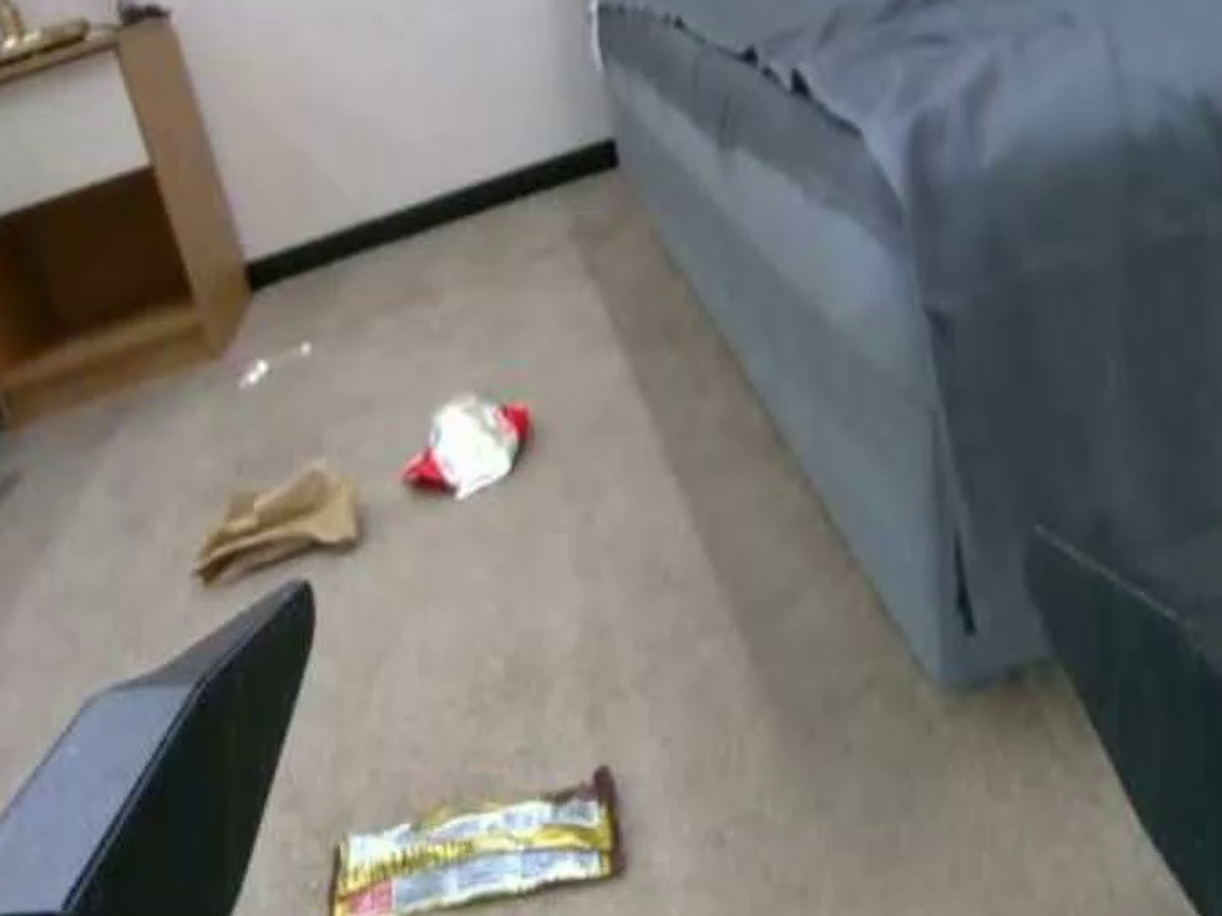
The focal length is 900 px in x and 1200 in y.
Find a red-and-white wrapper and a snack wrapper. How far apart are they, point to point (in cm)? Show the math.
Red-and-white wrapper: pixel (477, 438), depth: about 103.2 cm
Snack wrapper: pixel (448, 858), depth: about 60.2 cm
Difference in the image plane: about 23.1 cm
Depth difference = 103.2 - 60.2 = 43.0 cm
Distance = sqrt(difference in the image plane^2 + depth difference^2) = sqrt(23.1^2 + 43.0^2) = 48.8 cm
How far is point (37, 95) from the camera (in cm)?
143.5
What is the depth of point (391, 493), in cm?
106.9
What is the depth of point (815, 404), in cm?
70.8
